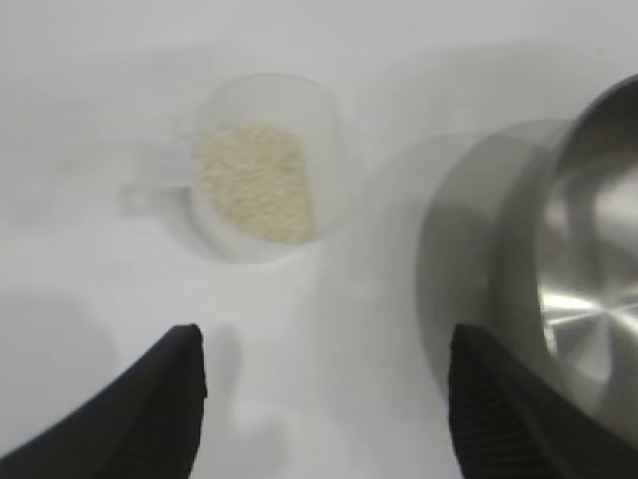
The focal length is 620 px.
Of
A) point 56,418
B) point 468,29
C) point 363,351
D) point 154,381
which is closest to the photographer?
point 154,381

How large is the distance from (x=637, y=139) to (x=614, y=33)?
0.105 m

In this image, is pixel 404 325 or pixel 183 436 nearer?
pixel 183 436

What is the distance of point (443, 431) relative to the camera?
0.316 m

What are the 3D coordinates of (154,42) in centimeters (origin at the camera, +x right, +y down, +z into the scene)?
(-8.3, -9.9, 31.5)

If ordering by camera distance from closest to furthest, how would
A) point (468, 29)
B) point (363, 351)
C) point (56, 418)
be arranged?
point (56, 418) → point (363, 351) → point (468, 29)

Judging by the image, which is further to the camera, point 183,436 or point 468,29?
point 468,29

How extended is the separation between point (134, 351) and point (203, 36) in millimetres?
162

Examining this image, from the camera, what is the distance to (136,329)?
0.938 ft

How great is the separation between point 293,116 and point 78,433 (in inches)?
9.16

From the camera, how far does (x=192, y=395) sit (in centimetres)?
11.2

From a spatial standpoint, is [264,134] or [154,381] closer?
[154,381]

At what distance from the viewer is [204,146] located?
0.262m

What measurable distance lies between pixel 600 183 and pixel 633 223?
30 millimetres

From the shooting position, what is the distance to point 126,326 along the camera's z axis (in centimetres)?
28.5

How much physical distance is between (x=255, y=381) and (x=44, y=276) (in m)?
0.106

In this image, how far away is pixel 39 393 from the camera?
270 millimetres

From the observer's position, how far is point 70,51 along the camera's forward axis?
302mm

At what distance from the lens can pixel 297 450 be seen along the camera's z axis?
0.295m

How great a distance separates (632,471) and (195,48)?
29.3 centimetres

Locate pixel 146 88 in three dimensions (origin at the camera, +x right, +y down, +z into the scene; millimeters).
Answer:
(-85, -75, 309)

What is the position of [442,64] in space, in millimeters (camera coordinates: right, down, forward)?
(72, -102, 361)

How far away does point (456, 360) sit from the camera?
0.119 metres
